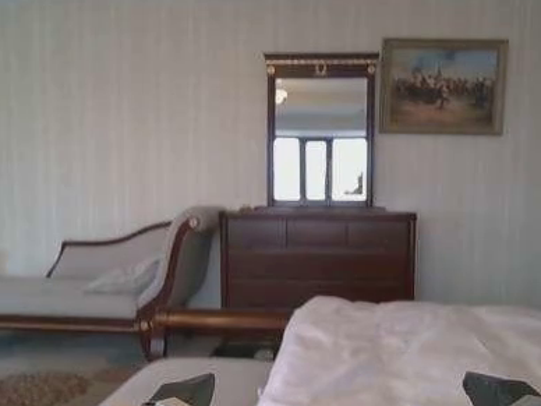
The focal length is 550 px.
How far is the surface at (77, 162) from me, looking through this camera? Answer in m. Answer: Approx. 3.9 m.
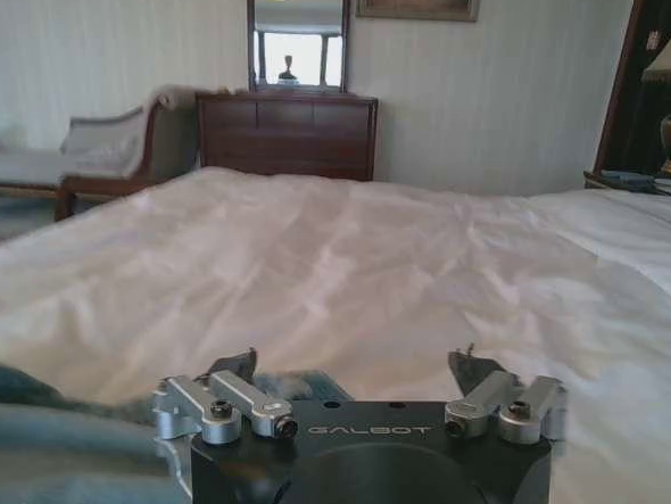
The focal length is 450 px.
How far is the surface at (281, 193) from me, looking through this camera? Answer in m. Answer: Approx. 1.2 m.
